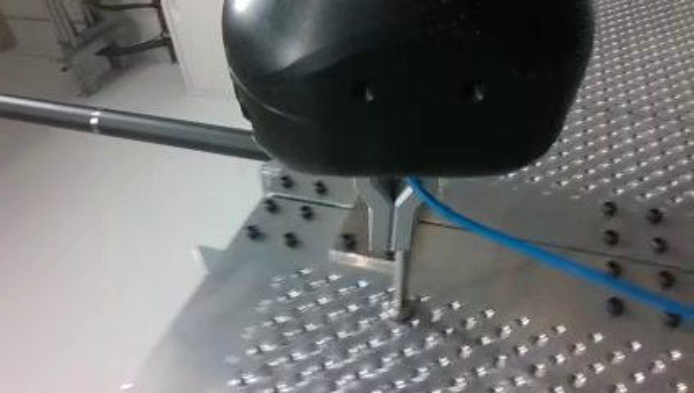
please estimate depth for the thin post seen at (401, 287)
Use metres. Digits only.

0.290

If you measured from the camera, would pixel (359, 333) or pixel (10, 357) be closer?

pixel (359, 333)

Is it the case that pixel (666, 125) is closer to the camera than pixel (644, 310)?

No.

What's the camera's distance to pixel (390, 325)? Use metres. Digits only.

0.300

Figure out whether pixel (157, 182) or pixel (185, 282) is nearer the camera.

pixel (185, 282)

